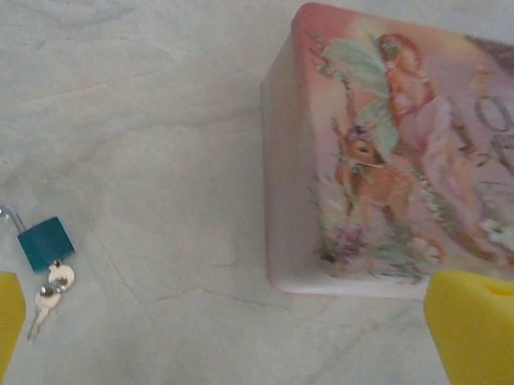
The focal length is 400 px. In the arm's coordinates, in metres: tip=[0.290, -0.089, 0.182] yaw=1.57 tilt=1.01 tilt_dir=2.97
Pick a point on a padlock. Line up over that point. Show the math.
Padlock: pixel (44, 243)
Spot straight below the gripper: (150, 345)
Gap right in the picture ≈ -0.067 m
Gap up in the picture ≈ 0.052 m
Picture right, in the arm's axes = (cos(yaw), sin(yaw)) = (cos(1.57), sin(1.57)) = (0.001, 1.000)
Picture up, in the arm's axes = (-sin(yaw), cos(yaw)) = (-1.000, 0.001)
Move = gap right × picture right + gap up × picture up = -0.067 × (0.001, 1.000) + 0.052 × (-1.000, 0.001) = (-0.052, -0.067) m
Target = tip + move = (0.290, -0.089) + (-0.052, -0.067) = (0.238, -0.156) m
Length of the move = √((-0.052)² + (-0.067)²) = 0.085 m
Already lined up (within 0.02 m)? 0.085 ≥ 0.02, so no
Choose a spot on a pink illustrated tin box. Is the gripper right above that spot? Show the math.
Pink illustrated tin box: pixel (410, 161)
Spot straight below the gripper: (150, 345)
Gap right in the picture ≈ 0.130 m
Gap up in the picture ≈ 0.088 m
Picture right, in the arm's axes = (cos(yaw), sin(yaw)) = (cos(1.57), sin(1.57)) = (0.001, 1.000)
Picture up, in the arm's axes = (-sin(yaw), cos(yaw)) = (-1.000, 0.001)
Move = gap right × picture right + gap up × picture up = 0.130 × (0.001, 1.000) + 0.088 × (-1.000, 0.001) = (-0.088, 0.130) m
Target = tip + move = (0.290, -0.089) + (-0.088, 0.130) = (0.202, 0.041) m
Length of the move = √((-0.088)² + 0.130²) = 0.157 m
Lined up (within 0.02 m)? 0.157 ≥ 0.02, so no
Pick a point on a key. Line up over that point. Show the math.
Key: pixel (49, 291)
Spot straight below the gripper: (150, 345)
Gap right in the picture ≈ -0.060 m
Gap up in the picture ≈ 0.027 m
Picture right, in the arm's axes = (cos(yaw), sin(yaw)) = (cos(1.57), sin(1.57)) = (0.001, 1.000)
Picture up, in the arm's axes = (-sin(yaw), cos(yaw)) = (-1.000, 0.001)
Move = gap right × picture right + gap up × picture up = -0.060 × (0.001, 1.000) + 0.027 × (-1.000, 0.001) = (-0.027, -0.060) m
Target = tip + move = (0.290, -0.089) + (-0.027, -0.060) = (0.263, -0.149) m
Length of the move = √((-0.027)² + (-0.060)²) = 0.066 m
Already lined up (within 0.02 m)? 0.066 ≥ 0.02, so no
